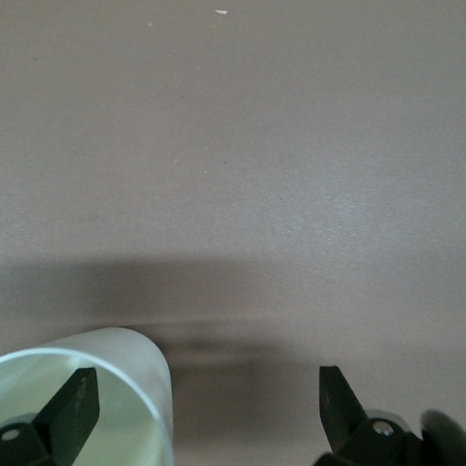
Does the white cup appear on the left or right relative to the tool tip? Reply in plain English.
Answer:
Pretty sure it's left.
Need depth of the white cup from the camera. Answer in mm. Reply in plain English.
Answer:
Maybe 141 mm.
